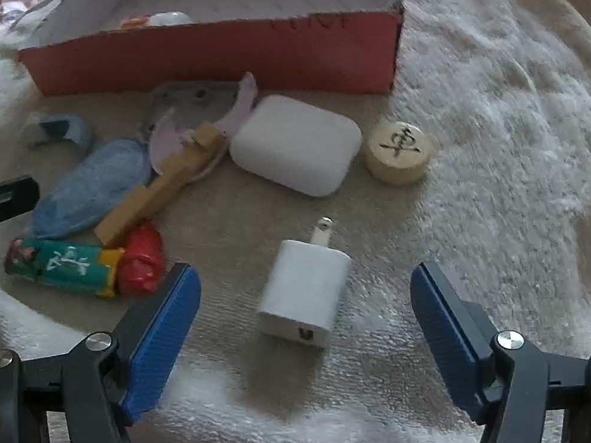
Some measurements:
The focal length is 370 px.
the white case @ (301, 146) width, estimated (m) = 0.05
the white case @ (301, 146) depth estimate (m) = 0.16
